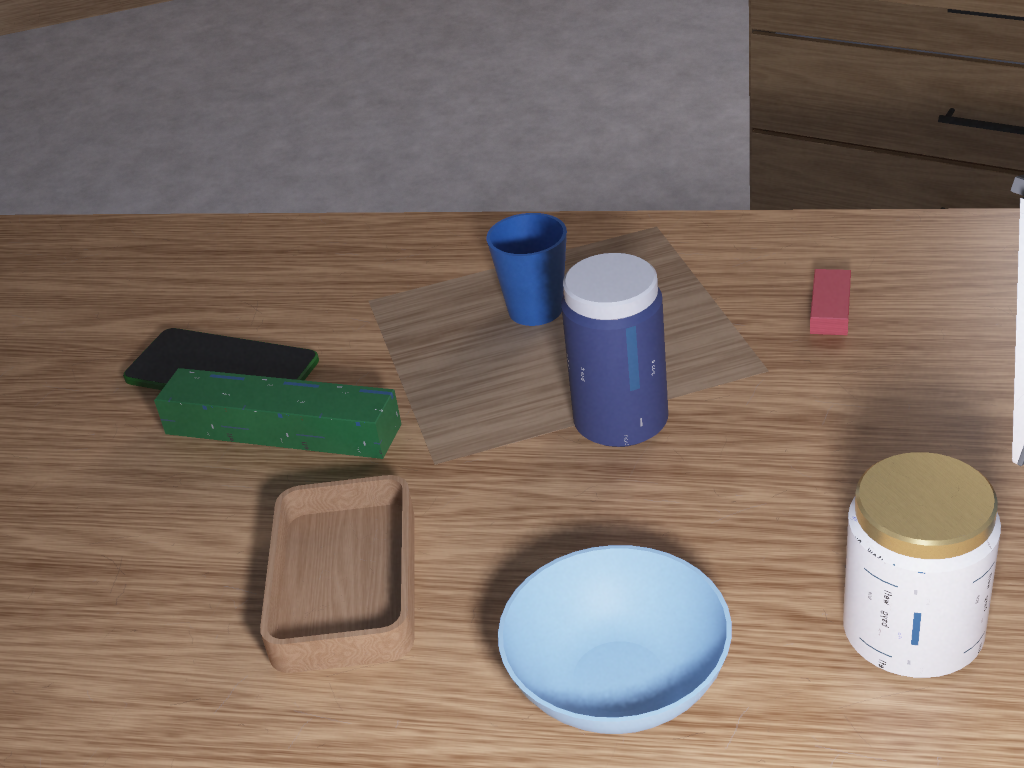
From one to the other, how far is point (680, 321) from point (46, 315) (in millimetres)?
585

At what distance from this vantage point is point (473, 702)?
0.89 metres

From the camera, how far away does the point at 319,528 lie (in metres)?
1.02

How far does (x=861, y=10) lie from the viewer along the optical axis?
203.6 centimetres

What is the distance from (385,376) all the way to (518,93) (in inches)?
84.34

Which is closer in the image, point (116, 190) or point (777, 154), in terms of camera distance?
point (777, 154)

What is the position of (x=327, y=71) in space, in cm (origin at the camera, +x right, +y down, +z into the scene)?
(-44.8, -75.9, 340.8)

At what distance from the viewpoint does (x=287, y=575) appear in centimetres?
98.9

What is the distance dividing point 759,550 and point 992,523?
0.19 metres

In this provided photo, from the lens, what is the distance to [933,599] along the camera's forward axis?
0.81m

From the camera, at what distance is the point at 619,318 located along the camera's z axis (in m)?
0.99

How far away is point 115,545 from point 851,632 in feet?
1.75

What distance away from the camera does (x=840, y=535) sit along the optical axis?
0.96m

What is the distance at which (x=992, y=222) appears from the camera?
1.25 meters

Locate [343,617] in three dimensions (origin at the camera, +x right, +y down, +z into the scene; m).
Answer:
(-0.114, 0.158, 0.951)

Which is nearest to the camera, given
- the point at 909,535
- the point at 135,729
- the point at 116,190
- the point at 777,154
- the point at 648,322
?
the point at 909,535

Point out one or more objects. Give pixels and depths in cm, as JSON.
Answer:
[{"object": "cup", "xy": [532, 272], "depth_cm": 115.8}, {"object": "jar", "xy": [920, 564], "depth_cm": 80.2}]

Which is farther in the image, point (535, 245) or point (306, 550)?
point (535, 245)
